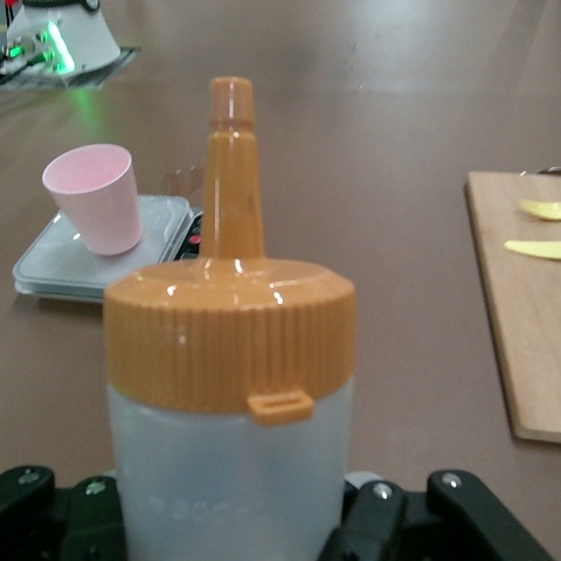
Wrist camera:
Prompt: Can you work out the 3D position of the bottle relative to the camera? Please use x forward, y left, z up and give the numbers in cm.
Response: (6.8, 0.7, -0.9)

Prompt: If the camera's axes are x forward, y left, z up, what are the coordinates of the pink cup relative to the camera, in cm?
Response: (38.2, 16.0, 6.6)

